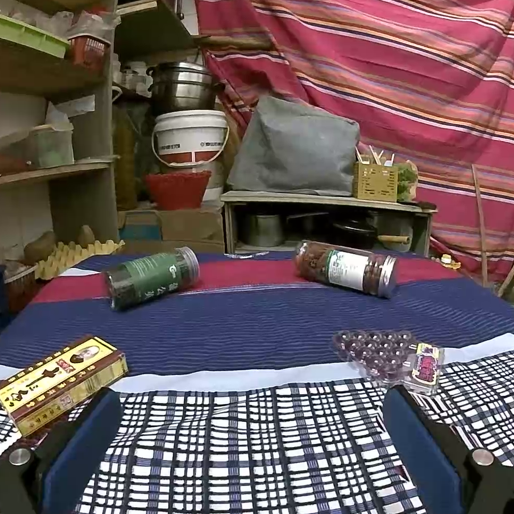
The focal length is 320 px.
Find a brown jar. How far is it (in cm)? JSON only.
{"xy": [329, 264], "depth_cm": 43.7}
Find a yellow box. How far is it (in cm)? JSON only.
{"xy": [52, 386], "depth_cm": 22.1}
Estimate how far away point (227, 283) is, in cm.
46.3
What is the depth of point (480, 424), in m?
0.193
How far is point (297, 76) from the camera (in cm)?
115.7
